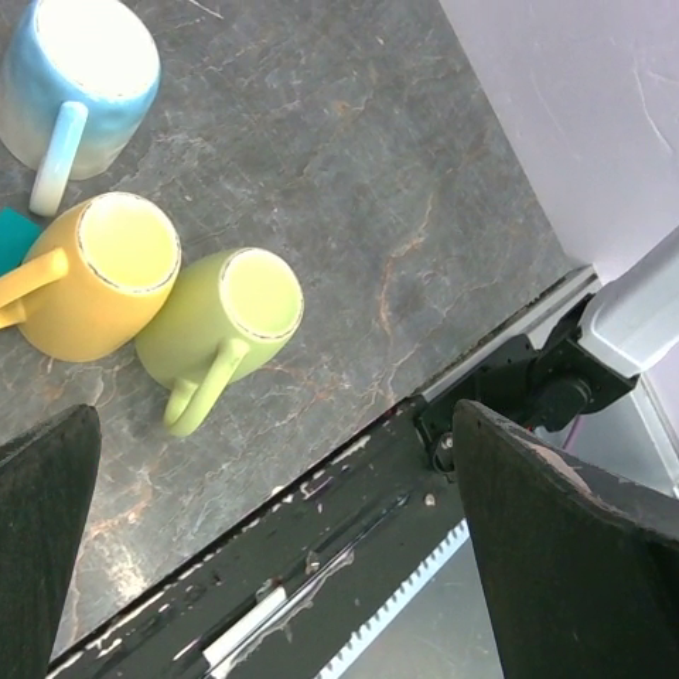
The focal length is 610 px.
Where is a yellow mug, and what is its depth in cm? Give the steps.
Pixel: (82, 296)
Edge pixels: (36, 242), (123, 342)
Span in pixels = sqrt((123 - 36)^2 + (342 - 242)^2) = 133 px
Real span: about 7.1 cm
Depth = focal length * real span / span in pixels = 610 * 7.1 / 133 = 32.6 cm
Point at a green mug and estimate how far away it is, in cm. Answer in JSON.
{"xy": [224, 326], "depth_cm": 34.1}
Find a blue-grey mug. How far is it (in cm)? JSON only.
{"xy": [78, 84], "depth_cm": 33.5}
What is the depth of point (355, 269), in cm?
54.2
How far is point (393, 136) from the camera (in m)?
0.620
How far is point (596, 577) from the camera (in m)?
0.083
